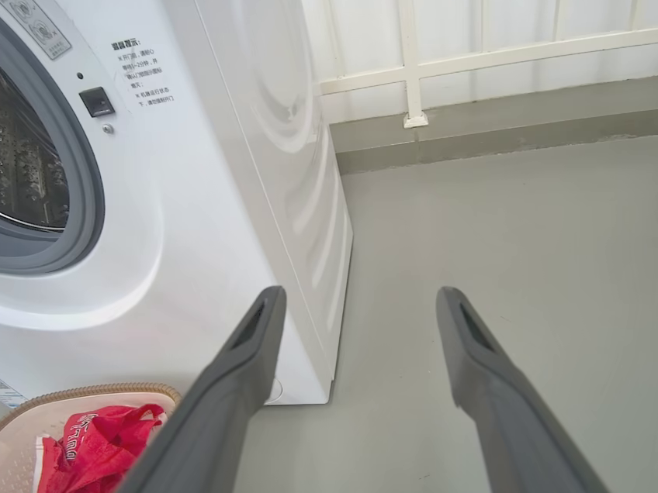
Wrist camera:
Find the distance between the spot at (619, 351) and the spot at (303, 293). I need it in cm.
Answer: About 45.2 cm
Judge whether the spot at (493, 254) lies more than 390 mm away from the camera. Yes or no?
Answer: Yes
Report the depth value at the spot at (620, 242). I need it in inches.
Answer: About 26.4 in
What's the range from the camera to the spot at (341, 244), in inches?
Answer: About 28.2 in
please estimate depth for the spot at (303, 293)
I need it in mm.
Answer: About 466 mm
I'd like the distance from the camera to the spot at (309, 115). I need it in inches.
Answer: About 23.4 in
